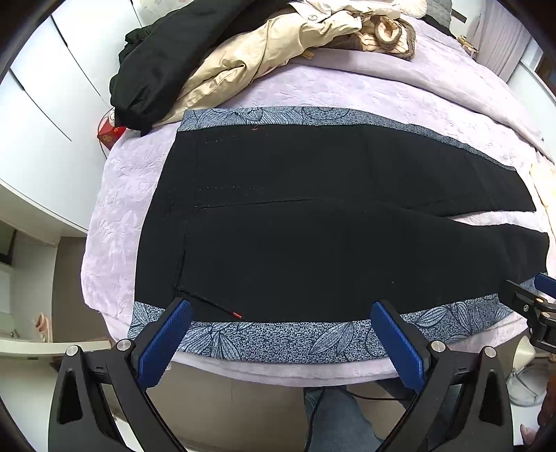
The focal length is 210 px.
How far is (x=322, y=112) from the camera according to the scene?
0.292 meters

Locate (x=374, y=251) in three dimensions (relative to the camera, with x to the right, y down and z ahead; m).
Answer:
(0.103, 0.014, 0.217)

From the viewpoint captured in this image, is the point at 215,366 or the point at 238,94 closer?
the point at 215,366

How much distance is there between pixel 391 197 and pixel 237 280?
21.3 cm

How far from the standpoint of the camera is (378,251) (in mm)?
216

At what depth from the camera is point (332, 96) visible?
0.310 m

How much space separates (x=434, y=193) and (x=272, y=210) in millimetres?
235

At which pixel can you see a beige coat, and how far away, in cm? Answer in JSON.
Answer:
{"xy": [250, 59], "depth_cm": 26.7}

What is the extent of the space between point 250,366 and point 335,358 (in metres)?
0.088

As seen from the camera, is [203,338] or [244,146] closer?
[203,338]

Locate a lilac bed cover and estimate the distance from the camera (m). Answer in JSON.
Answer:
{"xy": [118, 195], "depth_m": 0.278}

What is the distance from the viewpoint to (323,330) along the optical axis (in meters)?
0.193

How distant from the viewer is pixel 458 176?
0.820 feet

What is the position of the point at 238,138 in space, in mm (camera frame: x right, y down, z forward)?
(-58, -143, 283)

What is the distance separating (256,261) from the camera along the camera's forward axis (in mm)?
222

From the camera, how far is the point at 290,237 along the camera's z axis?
0.227 meters

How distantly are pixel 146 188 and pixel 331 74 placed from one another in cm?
40.8

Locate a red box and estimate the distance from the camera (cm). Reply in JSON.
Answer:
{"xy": [109, 134], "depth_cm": 81.6}

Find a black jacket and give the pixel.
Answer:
(163,63)

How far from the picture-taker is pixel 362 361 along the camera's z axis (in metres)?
0.185
